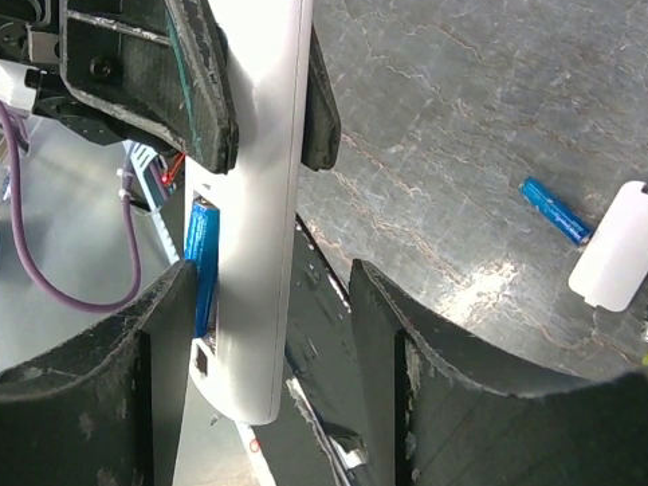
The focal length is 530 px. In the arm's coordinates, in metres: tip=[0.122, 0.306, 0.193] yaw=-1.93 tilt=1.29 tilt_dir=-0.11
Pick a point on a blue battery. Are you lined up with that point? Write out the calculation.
Blue battery: pixel (557, 212)
Spot straight below the gripper: (271, 270)
Offset right in the picture ≈ 0.043 m
Offset up in the picture ≈ 0.048 m
Picture right, in the arm's axes = (cos(yaw), sin(yaw)) = (cos(-1.93), sin(-1.93)) = (-0.352, -0.936)
Picture up, in the arm's axes = (-sin(yaw), cos(yaw)) = (0.936, -0.352)
Move = offset right · picture right + offset up · picture up = 0.043 · (-0.352, -0.936) + 0.048 · (0.936, -0.352) = (0.030, -0.057) m
Goal = tip + move = (0.122, 0.306) + (0.030, -0.057) = (0.152, 0.249) m
Distance to move = √(0.030² + (-0.057)²) = 0.064 m
Lined up (within 0.02 m)? 0.064 ≥ 0.02, so no
